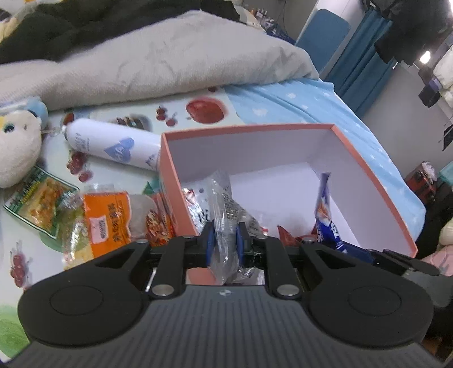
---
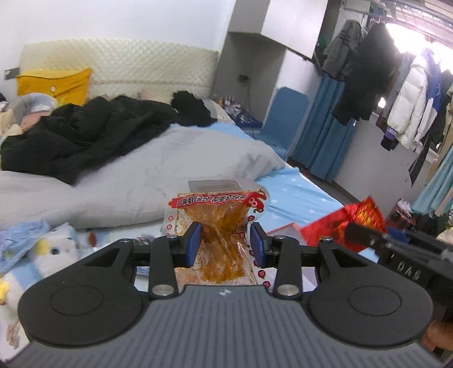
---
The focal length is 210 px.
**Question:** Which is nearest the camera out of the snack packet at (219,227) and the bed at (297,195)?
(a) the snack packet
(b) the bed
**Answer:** (a) the snack packet

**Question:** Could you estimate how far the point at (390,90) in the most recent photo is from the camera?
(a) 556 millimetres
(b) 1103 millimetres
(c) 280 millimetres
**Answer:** (b) 1103 millimetres

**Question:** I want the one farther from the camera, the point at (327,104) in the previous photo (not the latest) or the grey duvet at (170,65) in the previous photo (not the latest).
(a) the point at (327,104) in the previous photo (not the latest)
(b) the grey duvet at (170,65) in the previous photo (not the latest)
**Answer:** (a) the point at (327,104) in the previous photo (not the latest)

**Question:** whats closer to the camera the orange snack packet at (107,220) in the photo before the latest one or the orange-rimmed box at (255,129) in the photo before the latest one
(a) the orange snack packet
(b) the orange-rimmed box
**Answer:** (a) the orange snack packet

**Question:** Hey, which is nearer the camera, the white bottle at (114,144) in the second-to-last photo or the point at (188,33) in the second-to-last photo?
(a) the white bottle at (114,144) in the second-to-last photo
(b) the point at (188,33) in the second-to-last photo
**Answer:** (a) the white bottle at (114,144) in the second-to-last photo

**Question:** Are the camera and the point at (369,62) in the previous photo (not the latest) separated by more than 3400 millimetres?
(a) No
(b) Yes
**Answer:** (a) No

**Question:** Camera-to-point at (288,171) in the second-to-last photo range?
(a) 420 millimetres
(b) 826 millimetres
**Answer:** (a) 420 millimetres

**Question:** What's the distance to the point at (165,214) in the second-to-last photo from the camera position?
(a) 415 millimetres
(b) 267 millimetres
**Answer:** (b) 267 millimetres

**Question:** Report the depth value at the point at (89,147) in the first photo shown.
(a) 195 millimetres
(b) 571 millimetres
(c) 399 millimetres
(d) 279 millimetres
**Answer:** (d) 279 millimetres

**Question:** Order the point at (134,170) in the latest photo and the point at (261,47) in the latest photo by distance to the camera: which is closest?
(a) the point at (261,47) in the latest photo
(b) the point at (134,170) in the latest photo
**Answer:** (b) the point at (134,170) in the latest photo

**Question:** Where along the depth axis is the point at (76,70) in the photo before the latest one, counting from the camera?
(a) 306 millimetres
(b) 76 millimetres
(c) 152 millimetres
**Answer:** (a) 306 millimetres

